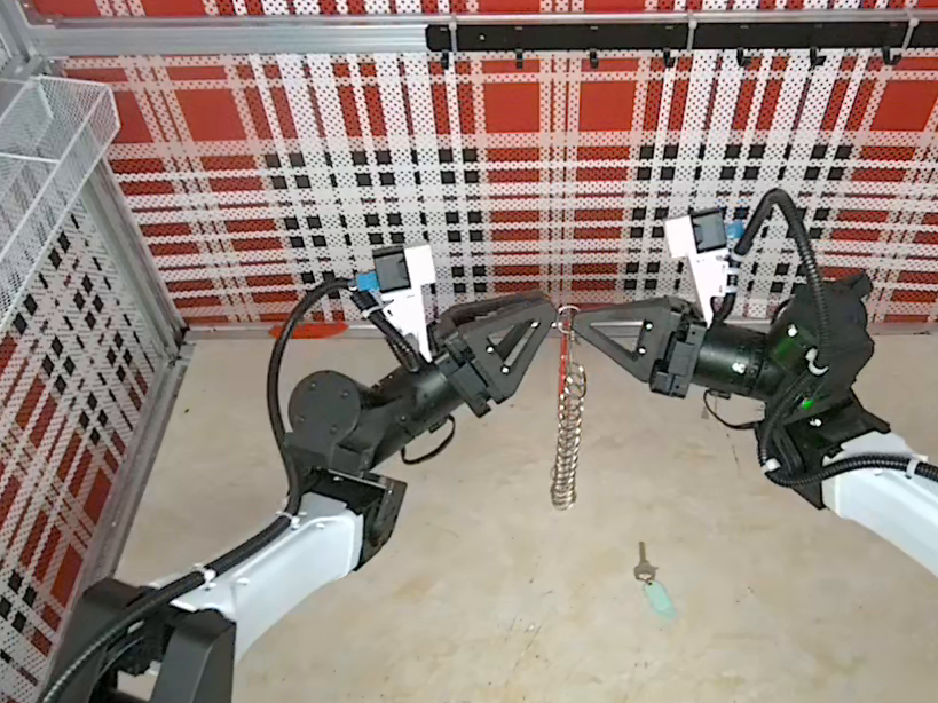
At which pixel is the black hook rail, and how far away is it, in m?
(519, 38), 0.906 m
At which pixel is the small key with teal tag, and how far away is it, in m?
(645, 570), 0.996 m
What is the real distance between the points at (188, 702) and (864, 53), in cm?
94.9
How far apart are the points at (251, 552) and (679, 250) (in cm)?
39.5
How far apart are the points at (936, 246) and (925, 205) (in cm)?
7.9
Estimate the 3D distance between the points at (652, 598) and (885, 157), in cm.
63.7
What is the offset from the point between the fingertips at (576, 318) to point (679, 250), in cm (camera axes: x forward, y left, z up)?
-3.8, -8.1, 5.1
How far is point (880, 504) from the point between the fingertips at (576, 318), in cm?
27.9
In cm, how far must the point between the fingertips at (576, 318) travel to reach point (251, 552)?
32.1
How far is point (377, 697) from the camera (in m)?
0.896
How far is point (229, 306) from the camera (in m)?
1.277
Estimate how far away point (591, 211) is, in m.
1.147
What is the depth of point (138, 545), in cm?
103.0
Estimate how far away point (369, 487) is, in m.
0.686
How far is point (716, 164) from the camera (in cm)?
109.6
